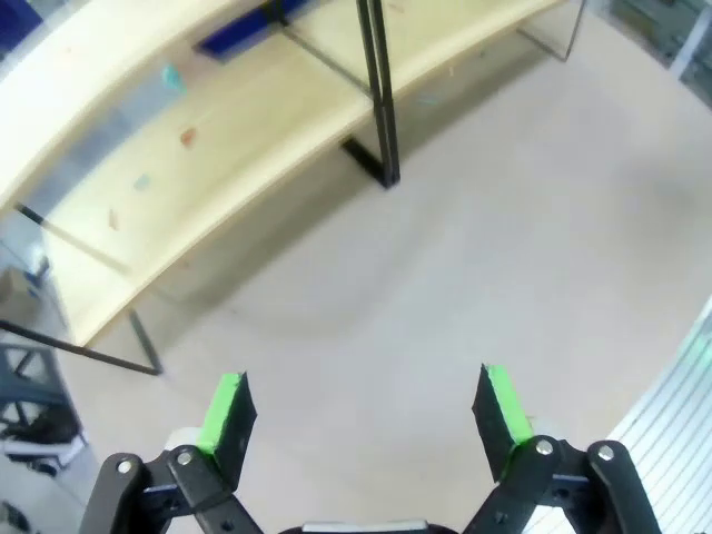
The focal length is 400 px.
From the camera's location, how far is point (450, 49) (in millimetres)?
393

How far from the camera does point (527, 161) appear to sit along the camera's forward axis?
51.8 centimetres

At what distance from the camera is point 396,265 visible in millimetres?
500

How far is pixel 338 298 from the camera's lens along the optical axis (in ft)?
1.63

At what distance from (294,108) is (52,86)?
9.65 inches

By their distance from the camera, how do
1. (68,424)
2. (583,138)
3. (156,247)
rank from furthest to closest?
(68,424) → (583,138) → (156,247)

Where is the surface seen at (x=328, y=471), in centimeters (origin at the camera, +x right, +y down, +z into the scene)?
(-3.2, 23.2, 43.4)

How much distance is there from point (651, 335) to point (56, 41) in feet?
2.40

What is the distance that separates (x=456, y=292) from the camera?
0.48 metres

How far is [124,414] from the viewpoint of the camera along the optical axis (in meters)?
0.49

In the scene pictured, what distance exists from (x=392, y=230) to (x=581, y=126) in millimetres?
345

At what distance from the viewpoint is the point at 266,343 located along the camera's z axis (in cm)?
49.2

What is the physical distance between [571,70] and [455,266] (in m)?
0.42

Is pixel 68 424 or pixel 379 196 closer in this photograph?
pixel 379 196

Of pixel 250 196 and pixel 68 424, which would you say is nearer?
pixel 250 196

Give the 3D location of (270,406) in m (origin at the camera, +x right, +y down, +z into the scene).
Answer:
(-0.104, 0.162, 0.467)

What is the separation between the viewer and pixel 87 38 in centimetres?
22.6
